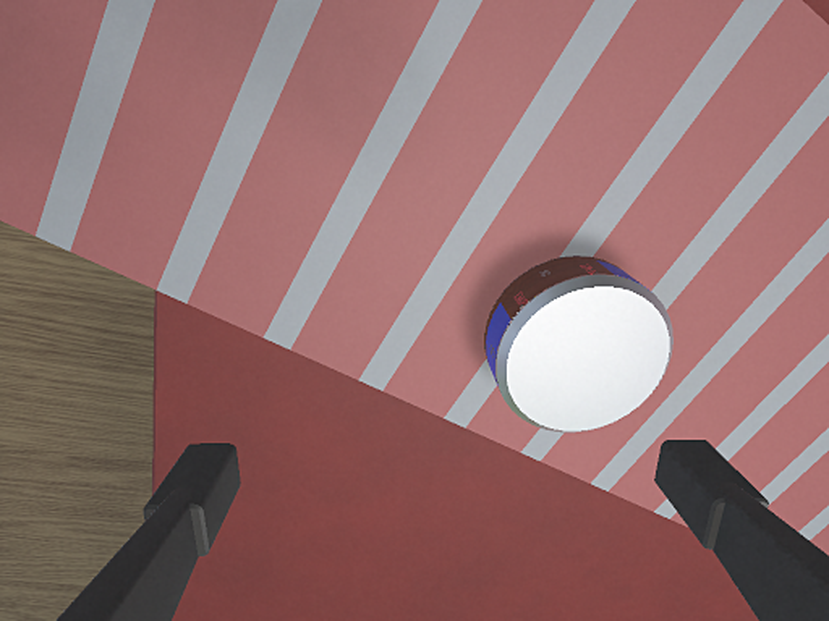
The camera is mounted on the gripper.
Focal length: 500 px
Is the can on the gripper's right or left side?
Right

How big is the gap between the gripper tips and the spot at pixel (233, 0)? A rough figure will do. Write numbers in words.
One hundred ninety-one millimetres

How far is it from the fingertips to the spot at pixel (675, 285)? A rough figure will do. Write numbers in words.
Two hundred five millimetres

Horizontal alignment with the spot at pixel (392, 269) requires moving which way, left or right?
Left

After going 60 millimetres forward, am I still short of the can?
Yes

